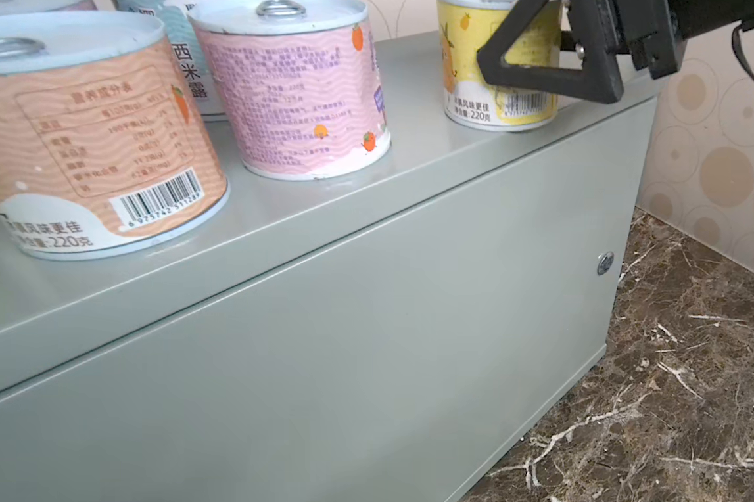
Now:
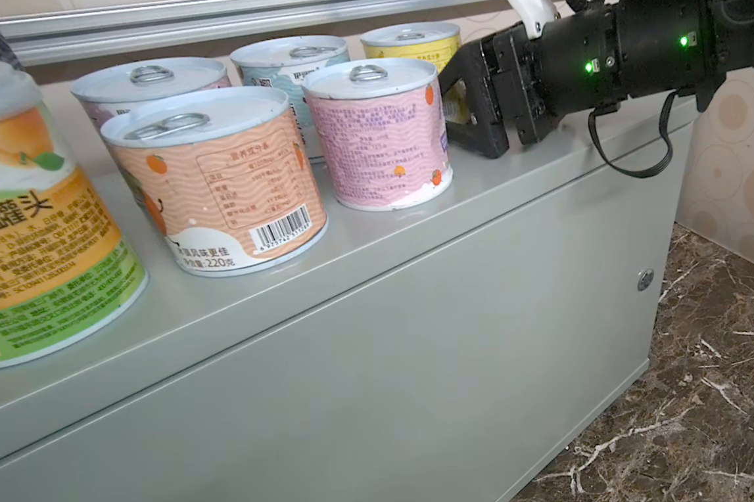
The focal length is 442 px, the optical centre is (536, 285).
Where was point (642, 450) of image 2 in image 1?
[599, 438]
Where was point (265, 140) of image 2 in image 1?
[127, 79]
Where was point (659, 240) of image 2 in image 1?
[624, 221]
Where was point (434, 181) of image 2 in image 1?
[366, 146]
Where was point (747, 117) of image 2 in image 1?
[705, 99]
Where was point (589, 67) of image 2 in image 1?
moved
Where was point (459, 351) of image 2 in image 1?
[401, 345]
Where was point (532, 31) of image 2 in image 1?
moved
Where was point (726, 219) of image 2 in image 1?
[682, 201]
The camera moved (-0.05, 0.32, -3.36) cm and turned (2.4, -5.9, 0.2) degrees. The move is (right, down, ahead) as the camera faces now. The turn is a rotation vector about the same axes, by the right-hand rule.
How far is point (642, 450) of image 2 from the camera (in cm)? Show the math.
In image 1: (599, 438)
Lens distortion: small, but non-square pixels can throw off triangulation
Estimated depth ≈ 53.4 cm
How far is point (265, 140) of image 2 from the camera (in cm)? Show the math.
In image 1: (127, 79)
Lens distortion: small, but non-square pixels can throw off triangulation
Estimated depth ≈ 19.7 cm
